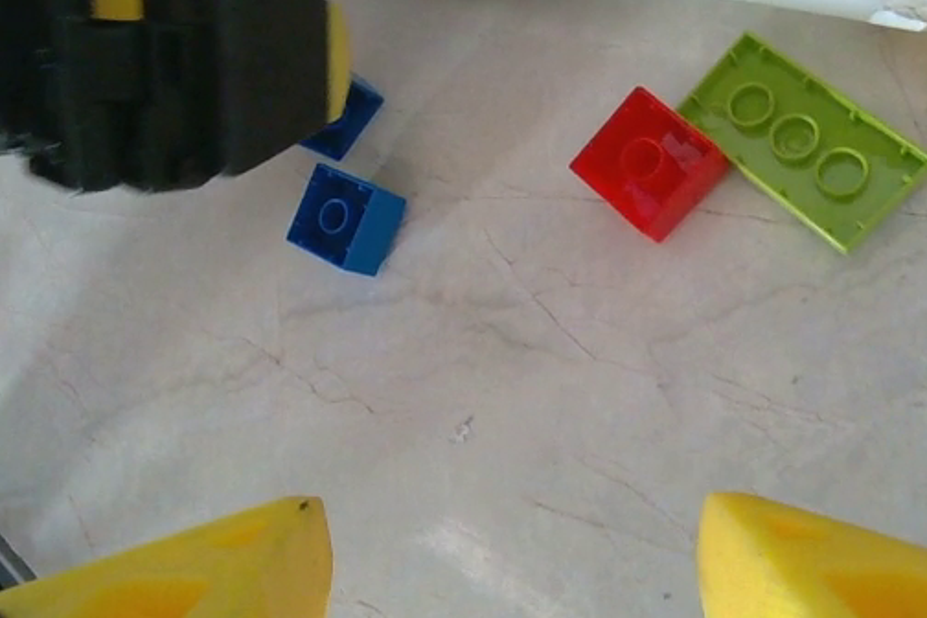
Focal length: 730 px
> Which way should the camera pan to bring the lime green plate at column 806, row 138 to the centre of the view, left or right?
Right.
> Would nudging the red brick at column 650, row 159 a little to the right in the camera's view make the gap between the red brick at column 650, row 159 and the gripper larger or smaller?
Larger.
